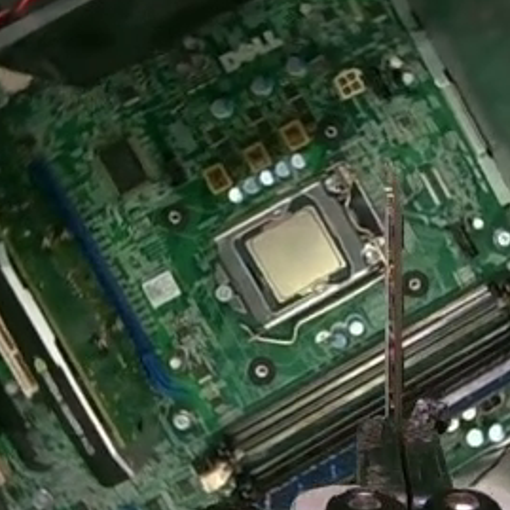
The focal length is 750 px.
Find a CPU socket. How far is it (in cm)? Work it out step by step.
Location: (292, 260)
Opposite edges: (236, 290), (375, 216)
Apparent size = sqrt((375 - 236)**2 + (290 - 216)**2) = 157 px
Real size ~ 6.6 cm
Distance from the camera = focal length * real size / apparent size = 750 * 6.6 / 157 = 31.5 cm
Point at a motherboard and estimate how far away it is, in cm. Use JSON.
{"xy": [129, 268], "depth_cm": 31.5}
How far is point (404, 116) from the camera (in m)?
0.324
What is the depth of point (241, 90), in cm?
31.8
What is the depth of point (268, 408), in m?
0.318
